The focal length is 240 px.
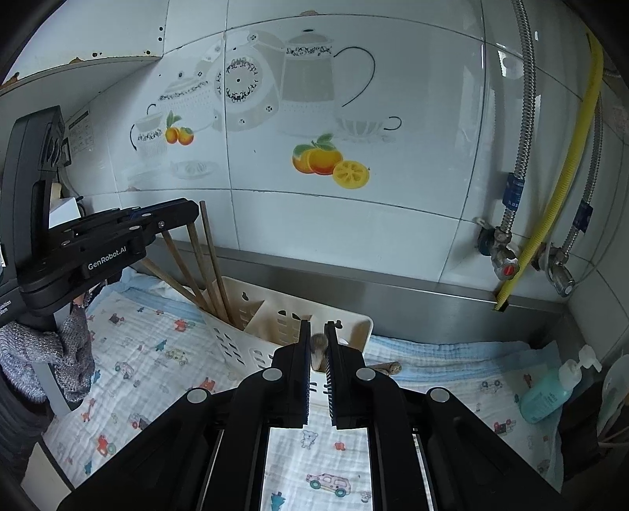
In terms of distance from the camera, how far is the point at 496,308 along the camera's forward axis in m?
0.310

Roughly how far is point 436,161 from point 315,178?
15.6 cm

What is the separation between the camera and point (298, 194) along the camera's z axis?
0.318 meters

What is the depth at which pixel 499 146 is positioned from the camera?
0.204 meters

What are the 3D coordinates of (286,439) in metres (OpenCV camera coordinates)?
(-0.035, 0.222, 0.253)

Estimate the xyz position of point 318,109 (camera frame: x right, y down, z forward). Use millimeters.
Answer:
(5, -188, 244)

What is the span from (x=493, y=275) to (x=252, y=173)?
0.396m

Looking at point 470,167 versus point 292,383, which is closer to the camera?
point 292,383

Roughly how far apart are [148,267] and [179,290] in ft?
0.141

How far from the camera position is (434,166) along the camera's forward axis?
0.249 m

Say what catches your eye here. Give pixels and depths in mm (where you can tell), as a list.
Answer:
- yellow hose [550,204]
- patterned cloth [157,354]: 336 mm
- wooden utensil [319,346]
- cream slotted utensil holder [275,315]: 296 mm
- teal soap bottle [550,393]

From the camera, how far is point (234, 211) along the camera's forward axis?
357 millimetres

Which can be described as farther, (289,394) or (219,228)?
(219,228)

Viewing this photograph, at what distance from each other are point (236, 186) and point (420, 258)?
0.949 feet

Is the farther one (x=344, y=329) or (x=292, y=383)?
(x=344, y=329)

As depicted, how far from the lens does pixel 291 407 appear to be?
0.065 m

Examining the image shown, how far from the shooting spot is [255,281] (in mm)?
393

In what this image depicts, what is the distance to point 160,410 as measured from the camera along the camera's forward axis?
0.259 metres
